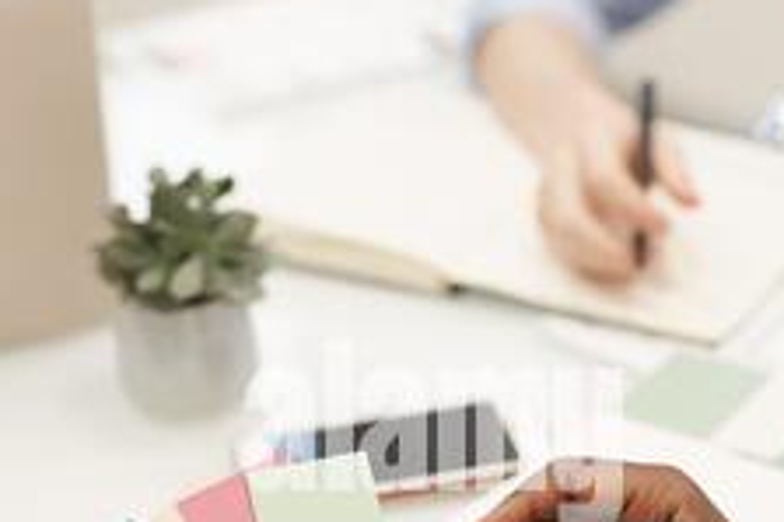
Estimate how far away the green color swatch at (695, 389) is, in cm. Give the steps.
Opposite edges: (625, 410), (765, 376)
True span parallel to the image plane ≈ 9.5 cm
Span in pixels = √((765 - 625)² + (410 - 376)²) = 144 px
Focal length ≈ 1670 px
Depth = focal length × true span / span in pixels = 1670 × 9.5 / 144 = 110.2 cm
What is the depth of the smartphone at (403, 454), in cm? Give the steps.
Opposite edges: (262, 463), (508, 424)
True span parallel to the image plane ≈ 15.8 cm
Span in pixels = √((508 - 262)² + (463 - 424)²) = 249 px
Depth = focal length × true span / span in pixels = 1670 × 15.8 / 249 = 106.0 cm
